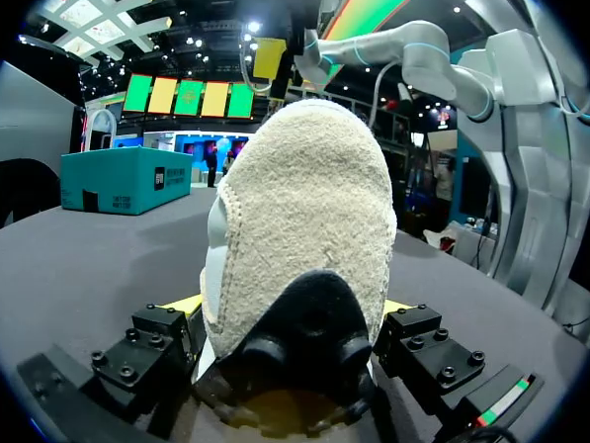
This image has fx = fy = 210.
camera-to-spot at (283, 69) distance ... 0.23 m
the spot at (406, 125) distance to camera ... 2.36 m
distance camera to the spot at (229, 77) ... 4.43 m
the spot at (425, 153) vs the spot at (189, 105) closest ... the spot at (425, 153)
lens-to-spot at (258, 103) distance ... 4.81 m
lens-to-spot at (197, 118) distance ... 4.46 m
